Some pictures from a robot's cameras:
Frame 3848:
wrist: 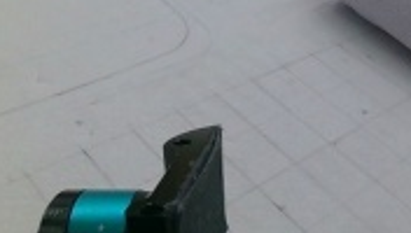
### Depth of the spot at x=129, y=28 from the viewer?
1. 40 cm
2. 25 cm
2

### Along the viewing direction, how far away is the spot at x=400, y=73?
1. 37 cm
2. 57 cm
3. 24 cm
3

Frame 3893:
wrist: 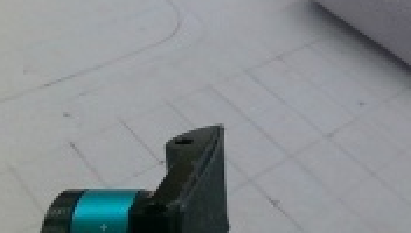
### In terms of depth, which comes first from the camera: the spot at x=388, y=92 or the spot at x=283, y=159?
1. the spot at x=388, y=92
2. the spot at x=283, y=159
2

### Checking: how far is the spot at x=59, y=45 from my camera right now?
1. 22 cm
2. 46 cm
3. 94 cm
1

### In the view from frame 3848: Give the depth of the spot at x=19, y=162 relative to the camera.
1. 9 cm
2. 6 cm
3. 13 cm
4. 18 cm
4

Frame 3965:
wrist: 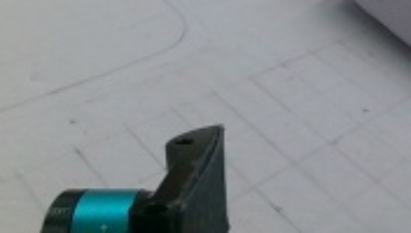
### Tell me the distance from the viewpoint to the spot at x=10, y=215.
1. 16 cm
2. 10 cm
1

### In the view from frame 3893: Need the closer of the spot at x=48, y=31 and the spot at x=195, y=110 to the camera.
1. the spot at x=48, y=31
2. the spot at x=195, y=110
2

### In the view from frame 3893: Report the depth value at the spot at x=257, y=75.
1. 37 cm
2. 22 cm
2

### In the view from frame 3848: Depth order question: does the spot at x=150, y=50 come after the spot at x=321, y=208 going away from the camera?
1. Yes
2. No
1

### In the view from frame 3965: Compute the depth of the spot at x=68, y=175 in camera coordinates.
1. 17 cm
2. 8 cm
1

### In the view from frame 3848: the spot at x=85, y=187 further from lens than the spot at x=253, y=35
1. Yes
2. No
2

